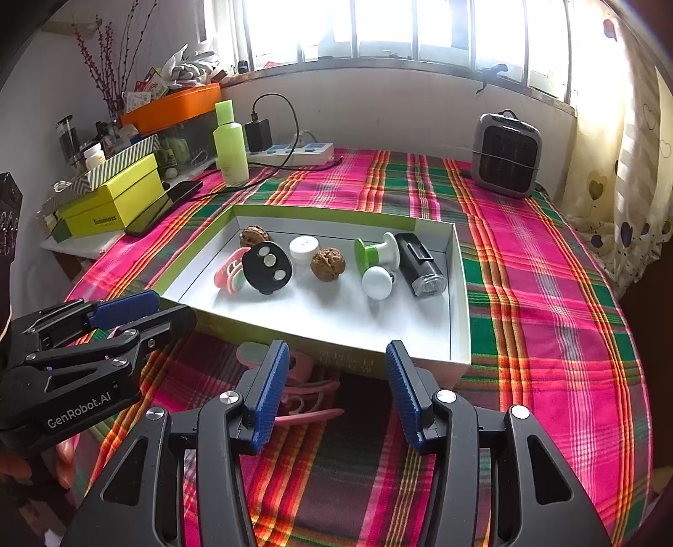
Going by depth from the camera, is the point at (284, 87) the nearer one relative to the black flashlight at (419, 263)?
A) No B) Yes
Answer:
A)
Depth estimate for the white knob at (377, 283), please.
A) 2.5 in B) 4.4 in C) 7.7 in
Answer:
C)
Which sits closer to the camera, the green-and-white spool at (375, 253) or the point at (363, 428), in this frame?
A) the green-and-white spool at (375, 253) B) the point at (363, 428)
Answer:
B)
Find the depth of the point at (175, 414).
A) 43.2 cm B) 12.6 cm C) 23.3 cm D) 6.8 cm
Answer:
D)
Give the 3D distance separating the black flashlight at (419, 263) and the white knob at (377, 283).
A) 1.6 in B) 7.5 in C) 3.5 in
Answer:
A)
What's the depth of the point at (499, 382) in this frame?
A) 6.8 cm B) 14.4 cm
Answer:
B)
